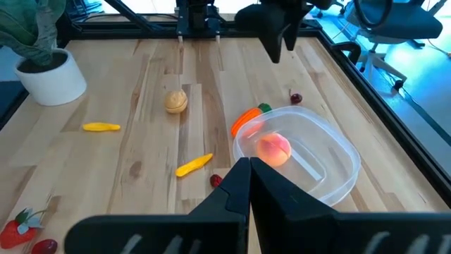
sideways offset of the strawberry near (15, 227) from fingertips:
left by 27.1 centimeters
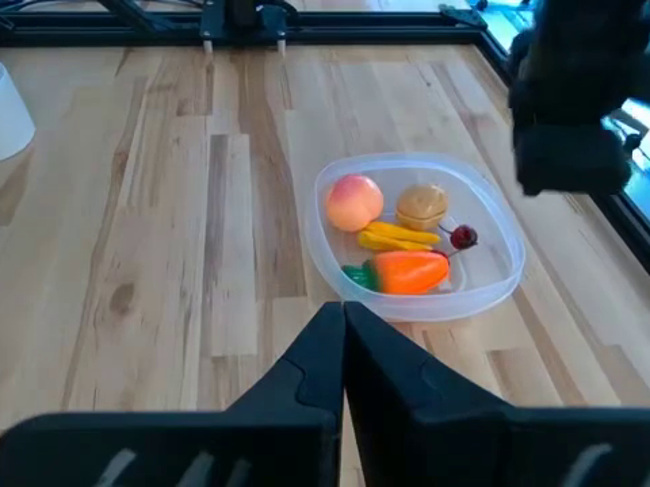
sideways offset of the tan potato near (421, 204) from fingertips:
right by 9.8 centimeters
